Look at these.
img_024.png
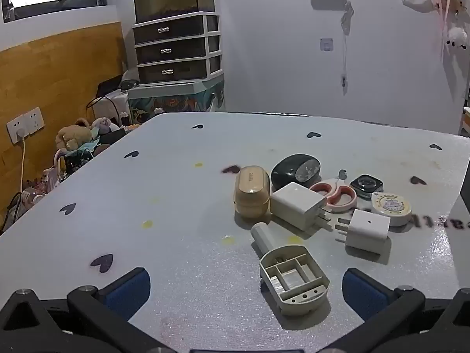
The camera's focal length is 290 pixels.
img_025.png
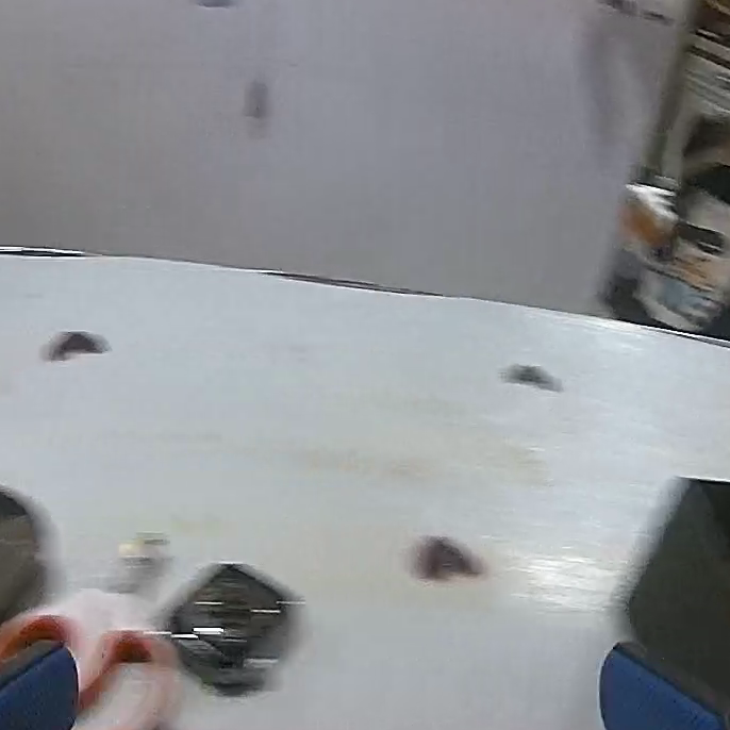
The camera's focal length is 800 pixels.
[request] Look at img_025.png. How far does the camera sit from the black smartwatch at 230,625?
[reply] 10.2 inches.
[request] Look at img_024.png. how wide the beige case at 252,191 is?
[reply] Just about 1.6 inches.
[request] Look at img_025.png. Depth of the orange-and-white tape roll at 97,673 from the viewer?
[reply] The camera is 9.3 inches from the orange-and-white tape roll at 97,673.
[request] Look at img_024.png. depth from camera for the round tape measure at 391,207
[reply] Somewhere near 12.2 inches.
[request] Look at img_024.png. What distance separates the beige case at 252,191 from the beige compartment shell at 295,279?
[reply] About 4.5 inches apart.
